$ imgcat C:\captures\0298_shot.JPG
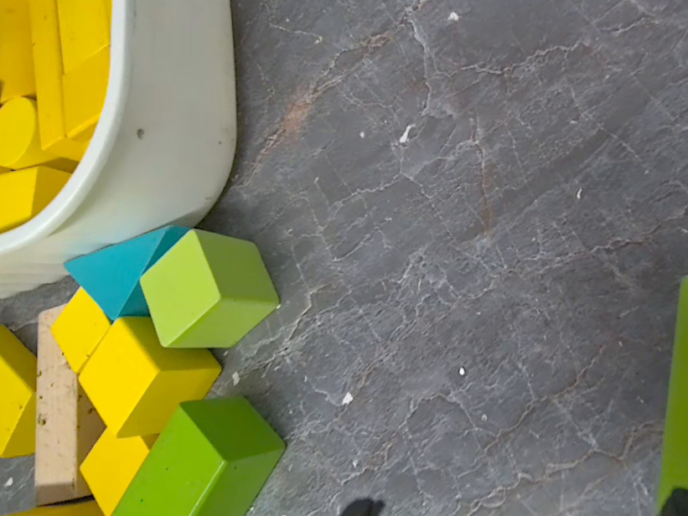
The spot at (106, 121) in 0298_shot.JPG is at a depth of 8.2 inches.
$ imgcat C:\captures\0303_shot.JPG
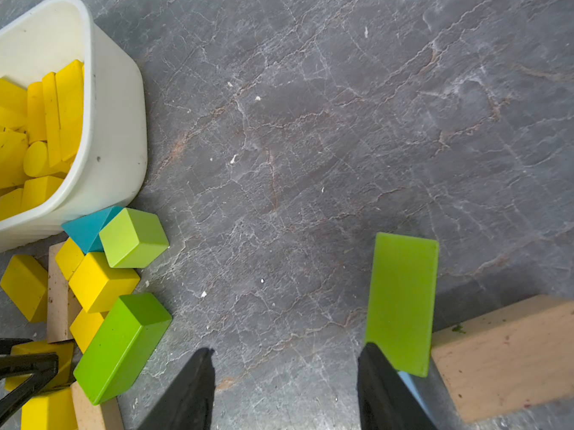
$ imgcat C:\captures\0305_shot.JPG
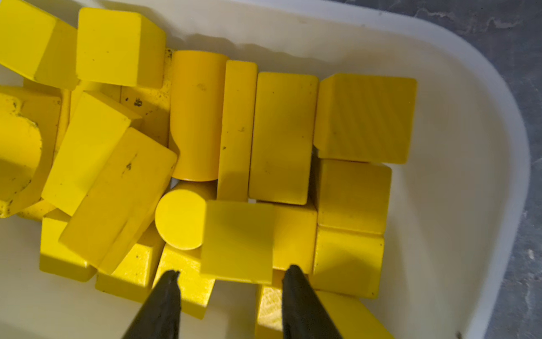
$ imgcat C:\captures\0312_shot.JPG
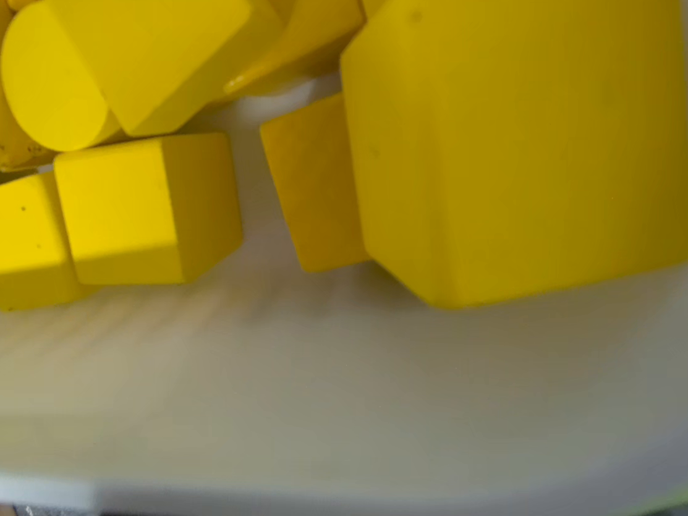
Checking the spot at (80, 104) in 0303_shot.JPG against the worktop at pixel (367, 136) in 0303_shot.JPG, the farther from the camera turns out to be the spot at (80, 104) in 0303_shot.JPG.
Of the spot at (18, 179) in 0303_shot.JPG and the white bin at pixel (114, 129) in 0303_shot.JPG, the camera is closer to the white bin at pixel (114, 129) in 0303_shot.JPG.
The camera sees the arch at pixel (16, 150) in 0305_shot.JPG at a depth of 5.2 inches.
